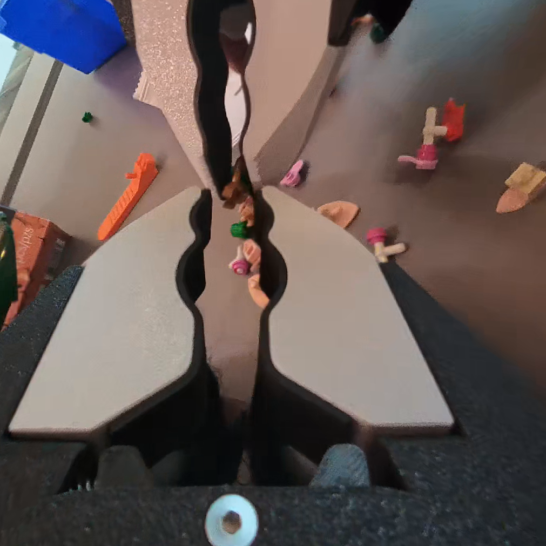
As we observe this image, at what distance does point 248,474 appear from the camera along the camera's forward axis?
0.596 ft

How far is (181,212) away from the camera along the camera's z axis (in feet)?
0.362

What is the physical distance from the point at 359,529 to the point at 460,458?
0.78 inches

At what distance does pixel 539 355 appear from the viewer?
0.132m

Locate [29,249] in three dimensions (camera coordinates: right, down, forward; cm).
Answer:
(-17.4, -1.8, 29.2)

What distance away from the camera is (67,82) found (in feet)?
1.644

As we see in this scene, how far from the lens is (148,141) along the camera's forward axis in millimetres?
316

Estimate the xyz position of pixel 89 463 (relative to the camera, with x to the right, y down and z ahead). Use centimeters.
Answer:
(-2.7, 2.7, 6.4)

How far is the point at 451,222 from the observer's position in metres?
0.156

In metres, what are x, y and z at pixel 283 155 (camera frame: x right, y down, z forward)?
(0.002, -0.038, 0.133)

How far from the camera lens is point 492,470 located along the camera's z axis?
2.55 inches

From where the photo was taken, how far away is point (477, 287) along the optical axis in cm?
14.6

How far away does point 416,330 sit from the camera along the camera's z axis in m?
0.083

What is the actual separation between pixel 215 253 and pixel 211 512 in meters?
0.181

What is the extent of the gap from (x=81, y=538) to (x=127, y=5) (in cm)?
13.4
